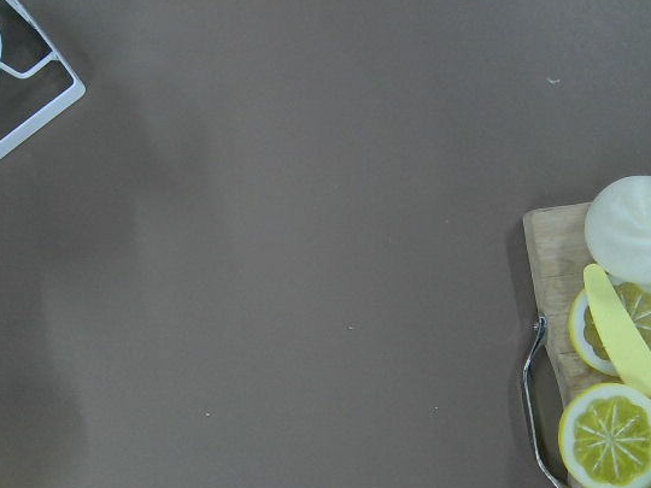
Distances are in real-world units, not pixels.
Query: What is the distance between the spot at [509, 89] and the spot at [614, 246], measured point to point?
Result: about 12.0 cm
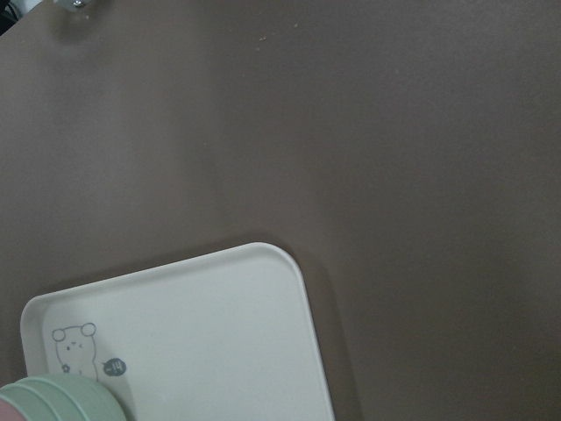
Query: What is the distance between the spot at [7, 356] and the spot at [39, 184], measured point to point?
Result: about 19.1 cm
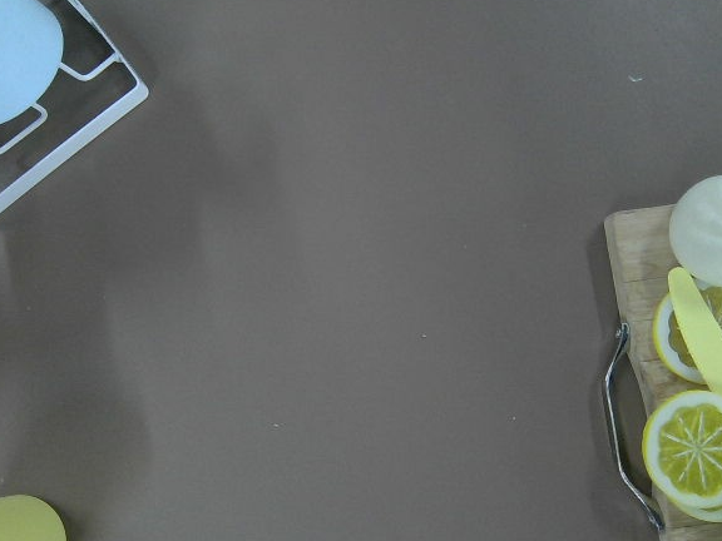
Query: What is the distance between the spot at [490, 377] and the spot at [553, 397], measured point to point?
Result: about 3.7 cm
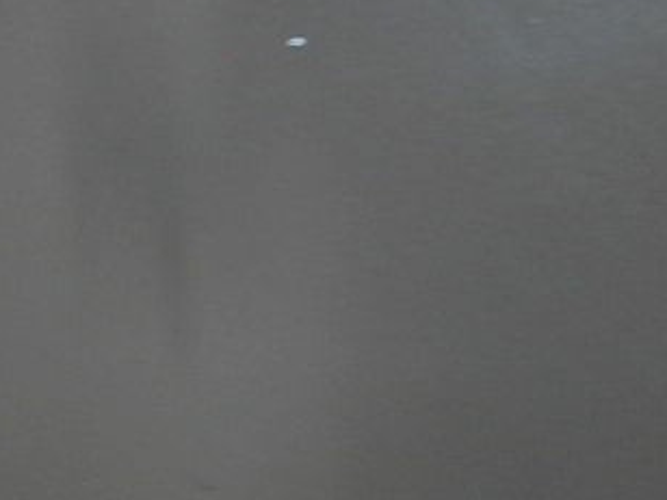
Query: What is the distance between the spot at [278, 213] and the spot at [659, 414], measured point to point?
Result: about 10.8 cm
